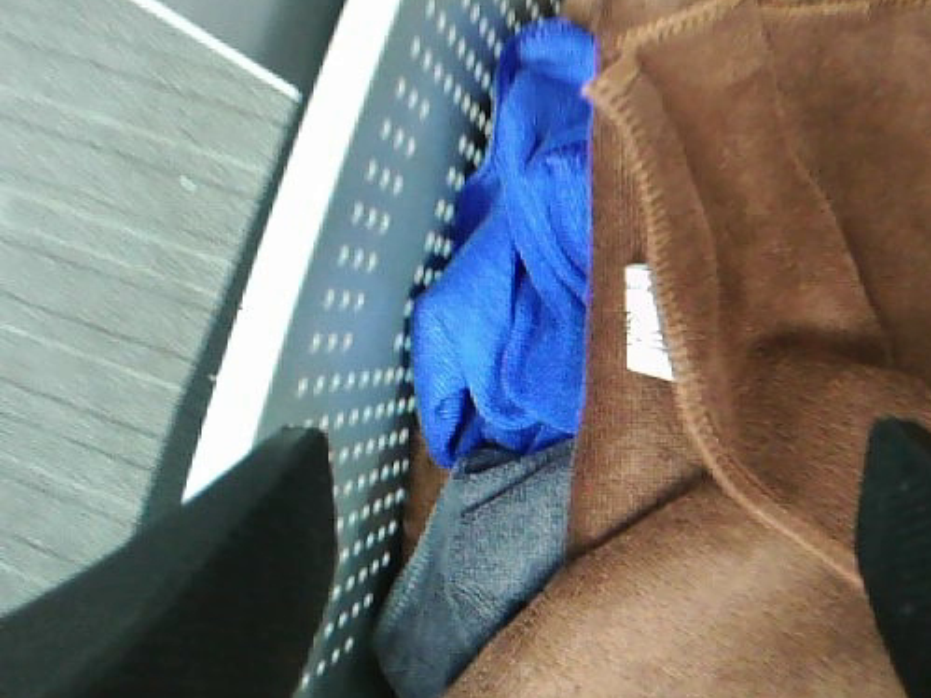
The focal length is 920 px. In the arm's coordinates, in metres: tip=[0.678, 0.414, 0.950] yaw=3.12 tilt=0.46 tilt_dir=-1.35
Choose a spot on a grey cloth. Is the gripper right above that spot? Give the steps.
Grey cloth: pixel (478, 542)
Where the gripper would land: (637, 407)
Gap right in the image ≈ -0.044 m
Gap up in the image ≈ -0.039 m
Image right, in the arm's axes = (cos(yaw), sin(yaw)) = (cos(3.12), sin(3.12)) = (-1.000, 0.022)
Image up, in the arm's axes = (-sin(yaw), cos(yaw)) = (-0.022, -1.000)
Move = gap right × image right + gap up × image up = -0.044 × (-1.000, 0.022) + (-0.039) × (-0.022, -1.000) = (0.045, 0.038) m
Goal = tip + move = (0.678, 0.414) + (0.045, 0.038) = (0.723, 0.452) m
Length of the move = √(0.045² + 0.038²) = 0.059 m
Lined up (within 0.02 m)? 0.059 ≥ 0.02, so no
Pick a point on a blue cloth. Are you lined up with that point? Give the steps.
Blue cloth: pixel (523, 269)
Where the gripper would land: (637, 407)
Gap right in the image ≈ -0.036 m
Gap up in the image ≈ 0.037 m
Image right, in the arm's axes = (cos(yaw), sin(yaw)) = (cos(3.12), sin(3.12)) = (-1.000, 0.022)
Image up, in the arm's axes = (-sin(yaw), cos(yaw)) = (-0.022, -1.000)
Move = gap right × image right + gap up × image up = -0.036 × (-1.000, 0.022) + 0.037 × (-0.022, -1.000) = (0.035, -0.038) m
Goal = tip + move = (0.678, 0.414) + (0.035, -0.038) = (0.713, 0.376) m
Length of the move = √(0.035² + (-0.038)²) = 0.052 m
Lined up (within 0.02 m)? 0.052 ≥ 0.02, so no
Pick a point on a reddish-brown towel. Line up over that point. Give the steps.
Reddish-brown towel: pixel (896, 215)
Where the gripper would land: (637, 407)
Gap right in the image ≈ 0.071 m
Gap up in the image ≈ 0.053 m
Image right, in the arm's axes = (cos(yaw), sin(yaw)) = (cos(3.12), sin(3.12)) = (-1.000, 0.022)
Image up, in the arm's axes = (-sin(yaw), cos(yaw)) = (-0.022, -1.000)
Move = gap right × image right + gap up × image up = 0.071 × (-1.000, 0.022) + 0.053 × (-0.022, -1.000) = (-0.072, -0.051) m
Goal = tip + move = (0.678, 0.414) + (-0.072, -0.051) = (0.606, 0.363) m
Length of the move = √((-0.072)² + (-0.051)²) = 0.088 m
Lined up before moving (within 0.02 m)? 0.088 ≥ 0.02, so no
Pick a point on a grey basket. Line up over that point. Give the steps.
Grey basket: pixel (402, 215)
Where the gripper would land: (637, 407)
Gap right in the image ≈ -0.061 m
Gap up in the image ≈ 0.049 m
Image right, in the arm's axes = (cos(yaw), sin(yaw)) = (cos(3.12), sin(3.12)) = (-1.000, 0.022)
Image up, in the arm's axes = (-sin(yaw), cos(yaw)) = (-0.022, -1.000)
Move = gap right × image right + gap up × image up = -0.061 × (-1.000, 0.022) + 0.049 × (-0.022, -1.000) = (0.060, -0.050) m
Goal = tip + move = (0.678, 0.414) + (0.060, -0.050) = (0.738, 0.364) m
Length of the move = √(0.060² + (-0.050)²) = 0.078 m
Lined up before moving (within 0.02 m)? 0.078 ≥ 0.02, so no
